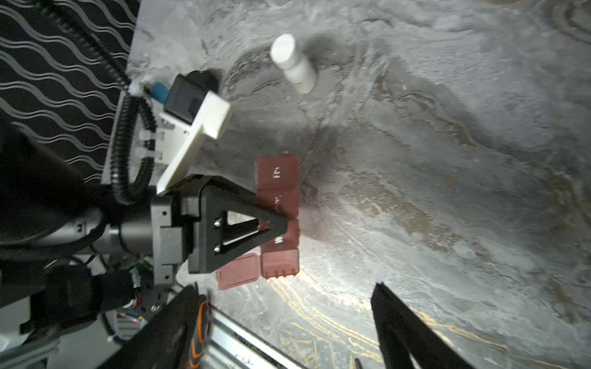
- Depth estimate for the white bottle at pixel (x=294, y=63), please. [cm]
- 23.9 centimetres
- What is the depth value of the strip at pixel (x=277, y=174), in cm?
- 19.1 centimetres
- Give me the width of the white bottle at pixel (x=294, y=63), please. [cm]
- 3.3 centimetres
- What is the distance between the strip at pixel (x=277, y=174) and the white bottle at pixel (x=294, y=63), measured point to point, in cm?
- 13.2 centimetres
